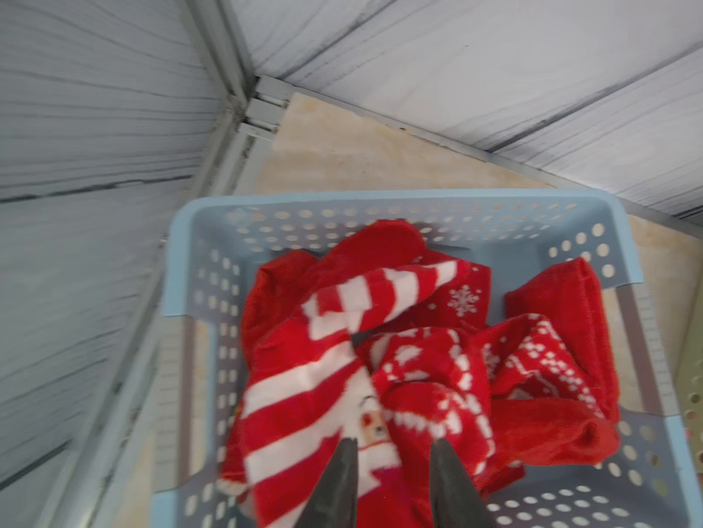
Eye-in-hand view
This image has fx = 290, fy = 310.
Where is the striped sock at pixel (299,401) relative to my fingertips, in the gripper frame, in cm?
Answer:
left 4.9cm, down 4.7cm, forward 5.9cm
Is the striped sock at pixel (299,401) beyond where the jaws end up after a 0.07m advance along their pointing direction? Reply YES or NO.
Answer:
NO
